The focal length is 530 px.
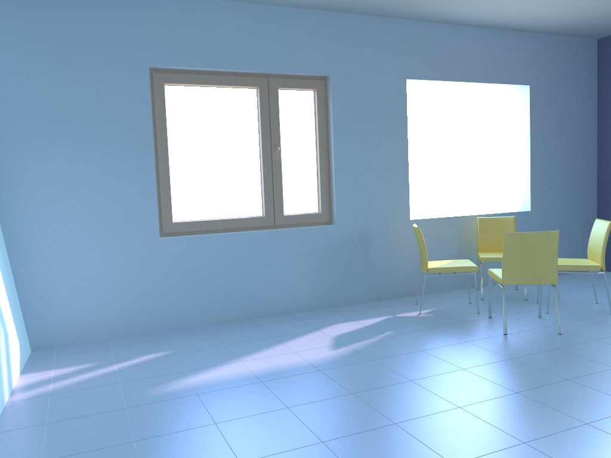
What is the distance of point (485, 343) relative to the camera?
3.41 m

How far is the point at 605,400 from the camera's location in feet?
8.11

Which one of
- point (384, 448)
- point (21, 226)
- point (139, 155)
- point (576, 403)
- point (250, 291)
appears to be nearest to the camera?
point (384, 448)

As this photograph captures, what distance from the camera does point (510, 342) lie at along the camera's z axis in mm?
3413

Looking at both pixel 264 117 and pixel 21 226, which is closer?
pixel 21 226

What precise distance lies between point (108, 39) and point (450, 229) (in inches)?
131

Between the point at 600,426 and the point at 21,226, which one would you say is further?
the point at 21,226

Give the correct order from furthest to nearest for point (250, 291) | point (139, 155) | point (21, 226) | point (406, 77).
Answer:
point (406, 77) → point (250, 291) → point (139, 155) → point (21, 226)

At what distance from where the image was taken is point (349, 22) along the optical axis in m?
4.48

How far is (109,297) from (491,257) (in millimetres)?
3136

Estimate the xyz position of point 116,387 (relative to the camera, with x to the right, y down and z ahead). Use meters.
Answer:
(-1.03, 0.87, 2.90)

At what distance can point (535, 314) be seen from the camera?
407cm

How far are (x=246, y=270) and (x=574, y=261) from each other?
261cm

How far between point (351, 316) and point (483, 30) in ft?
9.93

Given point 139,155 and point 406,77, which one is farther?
point 406,77

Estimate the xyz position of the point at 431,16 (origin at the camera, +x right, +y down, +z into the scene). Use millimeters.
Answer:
(1104, -1870, 4651)

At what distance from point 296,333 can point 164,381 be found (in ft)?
3.75

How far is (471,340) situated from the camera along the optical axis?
349 cm

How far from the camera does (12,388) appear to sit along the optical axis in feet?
9.59

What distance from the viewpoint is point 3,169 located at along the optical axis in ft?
11.6

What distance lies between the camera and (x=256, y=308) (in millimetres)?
4289

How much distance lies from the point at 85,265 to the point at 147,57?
5.14 feet

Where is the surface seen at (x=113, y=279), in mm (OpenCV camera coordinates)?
(-1391, 370, 3837)
